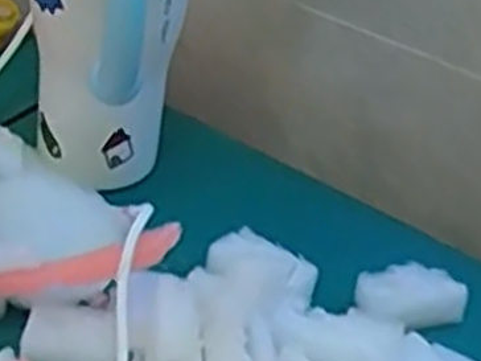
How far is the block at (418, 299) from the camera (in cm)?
55.4
